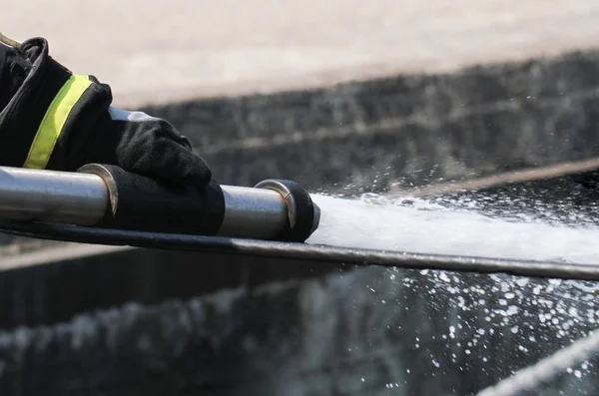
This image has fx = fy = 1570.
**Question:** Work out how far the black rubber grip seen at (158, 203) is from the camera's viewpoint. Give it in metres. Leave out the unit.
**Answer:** 1.72

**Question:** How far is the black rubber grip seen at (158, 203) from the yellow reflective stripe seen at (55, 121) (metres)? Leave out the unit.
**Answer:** 0.14

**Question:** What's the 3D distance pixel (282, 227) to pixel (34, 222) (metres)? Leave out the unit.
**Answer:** 0.29

